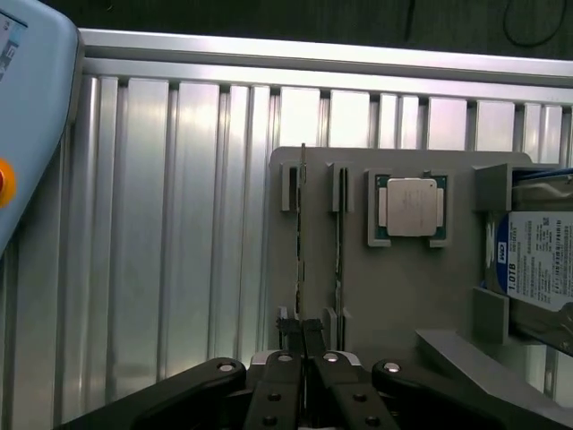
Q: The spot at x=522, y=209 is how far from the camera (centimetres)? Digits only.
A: 23.2
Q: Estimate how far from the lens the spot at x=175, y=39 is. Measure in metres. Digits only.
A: 0.274
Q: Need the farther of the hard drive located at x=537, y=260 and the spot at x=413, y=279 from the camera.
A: spot at x=413, y=279
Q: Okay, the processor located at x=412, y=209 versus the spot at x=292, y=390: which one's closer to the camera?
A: spot at x=292, y=390
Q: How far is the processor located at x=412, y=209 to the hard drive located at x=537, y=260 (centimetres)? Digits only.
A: 8.4
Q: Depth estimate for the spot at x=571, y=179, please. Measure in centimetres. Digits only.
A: 19.6
